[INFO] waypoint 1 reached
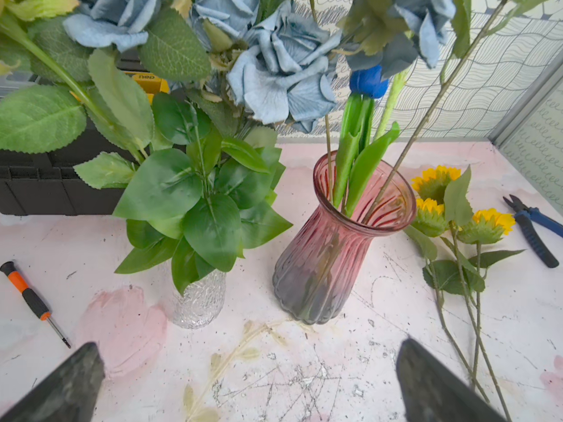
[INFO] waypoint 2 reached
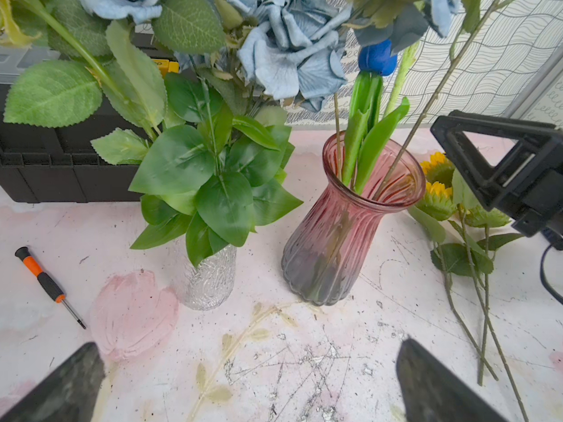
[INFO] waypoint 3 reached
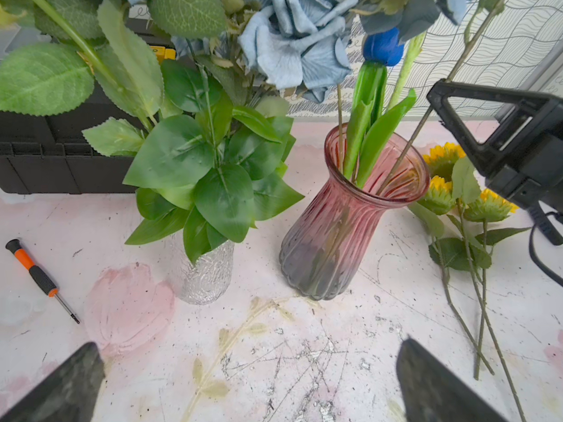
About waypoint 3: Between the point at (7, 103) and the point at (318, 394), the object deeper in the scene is the point at (318, 394).
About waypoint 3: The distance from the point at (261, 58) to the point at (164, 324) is 31.5 cm.
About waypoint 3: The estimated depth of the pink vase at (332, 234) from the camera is 33.5 cm.
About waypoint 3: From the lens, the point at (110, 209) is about 43.3 cm away.
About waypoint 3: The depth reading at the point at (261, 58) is 19.2 cm.
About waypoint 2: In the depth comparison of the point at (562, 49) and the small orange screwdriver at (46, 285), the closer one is the small orange screwdriver at (46, 285).
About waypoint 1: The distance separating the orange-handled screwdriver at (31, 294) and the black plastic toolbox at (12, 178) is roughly 13.9 cm.
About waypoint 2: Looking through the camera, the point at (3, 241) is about 38.6 cm away.
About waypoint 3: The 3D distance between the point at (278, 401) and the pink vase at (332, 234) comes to 18.8 cm.
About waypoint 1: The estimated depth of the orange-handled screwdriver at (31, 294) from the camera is 35.5 cm.
